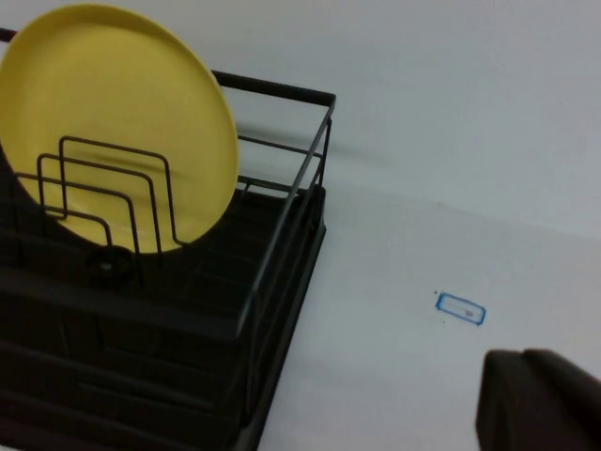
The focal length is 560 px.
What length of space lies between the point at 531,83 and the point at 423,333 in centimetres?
25.5

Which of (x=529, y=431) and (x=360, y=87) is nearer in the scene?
(x=529, y=431)

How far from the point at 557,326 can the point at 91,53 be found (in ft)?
1.381

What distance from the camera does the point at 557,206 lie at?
1.841 ft

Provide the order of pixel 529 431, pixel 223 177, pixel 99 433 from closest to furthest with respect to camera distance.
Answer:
pixel 529 431 → pixel 99 433 → pixel 223 177

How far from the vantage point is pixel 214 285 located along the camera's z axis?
0.465 m

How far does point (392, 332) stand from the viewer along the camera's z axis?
42.5 cm

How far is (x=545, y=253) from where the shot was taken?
0.528 m

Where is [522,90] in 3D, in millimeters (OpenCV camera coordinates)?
(209, -129, 517)

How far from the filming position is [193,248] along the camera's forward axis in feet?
1.611

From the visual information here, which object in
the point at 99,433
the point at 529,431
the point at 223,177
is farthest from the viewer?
the point at 223,177

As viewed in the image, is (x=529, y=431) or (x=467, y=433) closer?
(x=529, y=431)

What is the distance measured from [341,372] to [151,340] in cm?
14.0

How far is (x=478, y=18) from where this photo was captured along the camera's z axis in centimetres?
49.7

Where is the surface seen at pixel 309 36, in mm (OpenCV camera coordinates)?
(16, -188, 545)

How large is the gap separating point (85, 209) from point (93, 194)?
0.049 feet

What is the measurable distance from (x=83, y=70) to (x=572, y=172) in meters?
0.444

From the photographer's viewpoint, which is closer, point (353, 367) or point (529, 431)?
point (529, 431)

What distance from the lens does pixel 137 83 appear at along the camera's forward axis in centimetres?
44.2

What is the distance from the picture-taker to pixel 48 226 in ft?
1.584

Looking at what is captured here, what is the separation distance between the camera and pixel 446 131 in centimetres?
55.6

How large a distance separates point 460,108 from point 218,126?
241mm

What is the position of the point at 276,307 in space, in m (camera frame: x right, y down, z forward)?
(-0.012, 0.055, 0.412)
